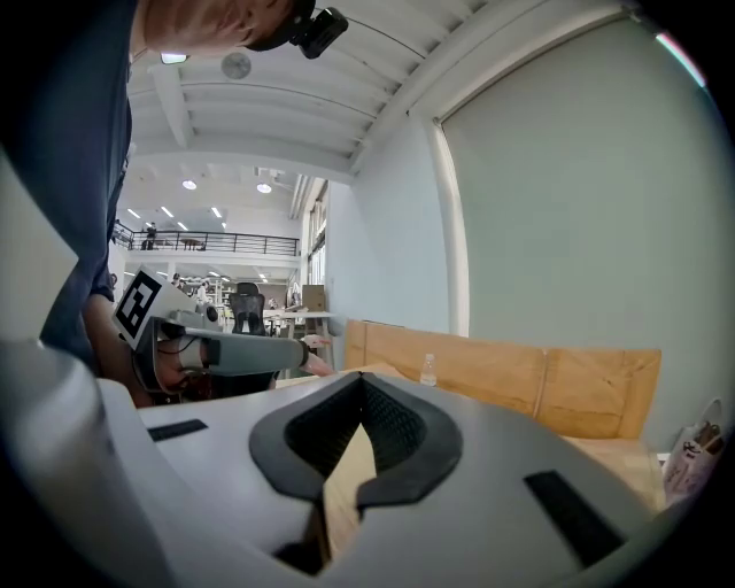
[request] Give me the depth of pixel (341, 214). Roughly is fine.
[reply] 2.3 meters
[request] Depth of pixel (376, 133) from the viewer? Roughly is fine.
[reply] 1.3 meters
[request] Which object lies further away from the lens, pixel (500, 175) or pixel (262, 221)?
[reply] pixel (262, 221)
[request] Depth comparison between pixel (314, 136) and pixel (275, 370): which is farther?
[reply] pixel (314, 136)
[request] depth from camera for pixel (210, 239)
Roughly is fine.
[reply] 4.7 meters
[request] I need the actual distance from pixel (341, 214) to pixel (210, 239), not the on-screen one. Roughly is fine.
[reply] 5.7 meters
[request] Estimate the real-world distance between pixel (275, 370) and pixel (376, 133). Roughly is fine.
[reply] 2.0 meters
[request] Give an estimate of the distance between pixel (262, 221) and pixel (314, 136). Roughly is fine.
[reply] 5.1 meters
